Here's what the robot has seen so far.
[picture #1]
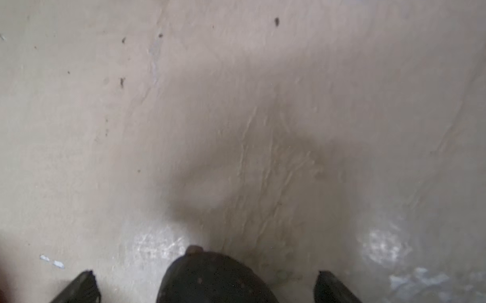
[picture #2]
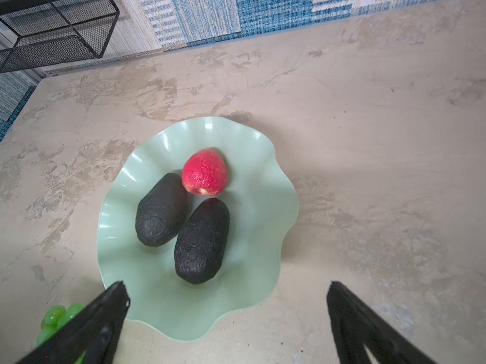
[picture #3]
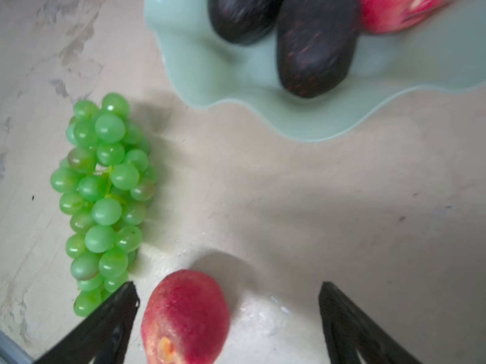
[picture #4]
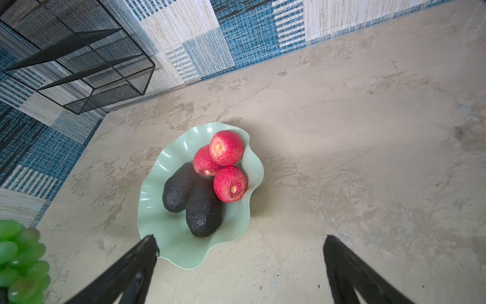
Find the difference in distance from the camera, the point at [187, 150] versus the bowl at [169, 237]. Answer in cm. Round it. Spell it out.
nine centimetres
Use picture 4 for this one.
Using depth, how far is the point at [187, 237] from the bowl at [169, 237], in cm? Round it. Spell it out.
three centimetres
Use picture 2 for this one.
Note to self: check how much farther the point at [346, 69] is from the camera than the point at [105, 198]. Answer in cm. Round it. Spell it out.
nine centimetres
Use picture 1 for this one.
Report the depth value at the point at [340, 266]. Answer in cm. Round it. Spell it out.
twelve centimetres
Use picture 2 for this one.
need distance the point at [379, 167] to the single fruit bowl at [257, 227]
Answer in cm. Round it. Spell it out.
sixteen centimetres
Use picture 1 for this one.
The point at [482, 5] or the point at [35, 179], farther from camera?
the point at [35, 179]
